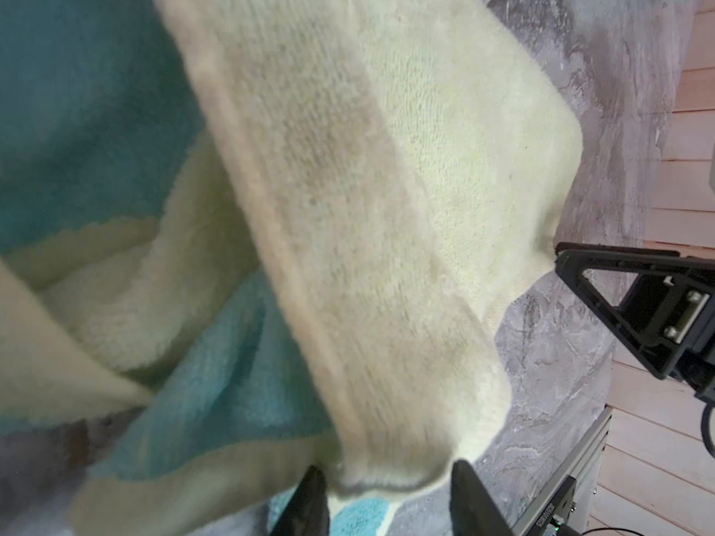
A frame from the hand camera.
- Find the distance between pixel (24, 455) and the camera. [inches] Tell me briefly.
- Depth: 3in.
- Estimate the true distance between pixel (24, 455) and pixel (576, 33). [inches] Tell me briefly.
- Straight line: 12in.
- Pixel (510, 51) vs pixel (617, 133): is the first one farther from the camera?
- no
- how far away is pixel (576, 33) from the camera in this shot
[inches] Tell me briefly.
- Depth: 9in.
- How much distance lies between pixel (445, 117) and pixel (617, 133), point to point, in inches? Tell me briefly.
- About 11in, straight-line.
- camera to pixel (445, 117) distance pls
[inches] Answer in a sentence.
- The camera is 6in from pixel (445, 117).
